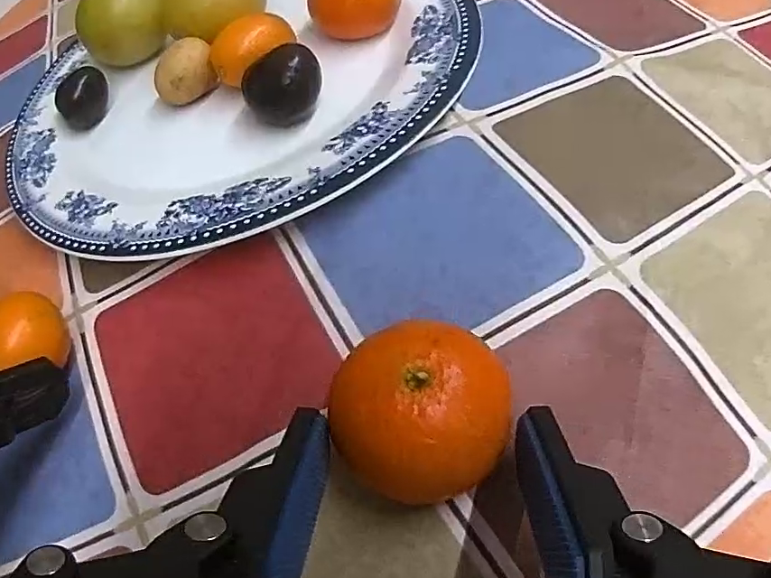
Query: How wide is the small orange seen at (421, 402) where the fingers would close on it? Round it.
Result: 0.04 m.
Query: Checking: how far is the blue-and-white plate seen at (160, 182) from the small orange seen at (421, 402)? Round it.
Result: 0.14 m.
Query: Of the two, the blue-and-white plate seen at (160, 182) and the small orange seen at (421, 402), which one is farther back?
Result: The blue-and-white plate.
